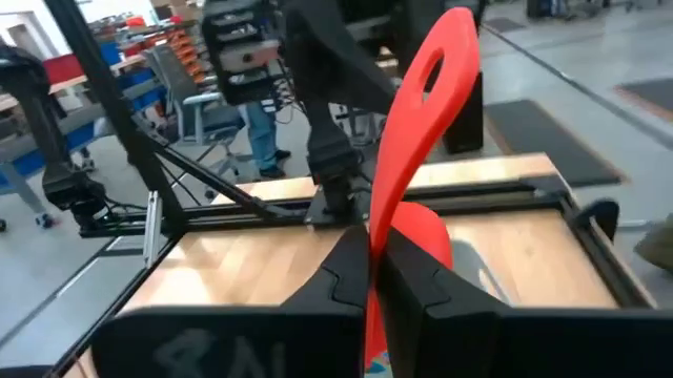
As seen in the photo, which lies farther from the camera: pixel (412, 349) or pixel (654, 187)?
pixel (654, 187)
Is pixel (367, 55) further back in the scene than pixel (501, 188)?
No
What's the range from the camera to pixel (182, 91) in m?
2.51
I wonder if pixel (109, 263) is further away from the camera than pixel (625, 177).
Yes
